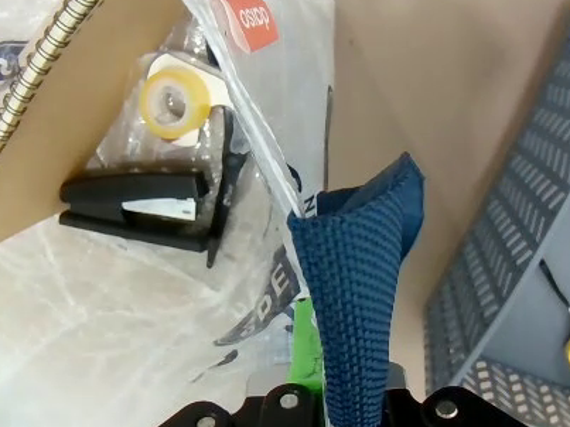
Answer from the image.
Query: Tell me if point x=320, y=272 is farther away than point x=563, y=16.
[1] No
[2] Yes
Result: [1]
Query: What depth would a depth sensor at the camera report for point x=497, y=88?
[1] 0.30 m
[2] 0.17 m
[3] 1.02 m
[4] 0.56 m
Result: [1]
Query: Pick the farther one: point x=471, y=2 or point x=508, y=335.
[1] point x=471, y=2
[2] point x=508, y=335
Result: [2]
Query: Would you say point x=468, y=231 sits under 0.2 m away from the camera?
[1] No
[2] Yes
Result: [1]
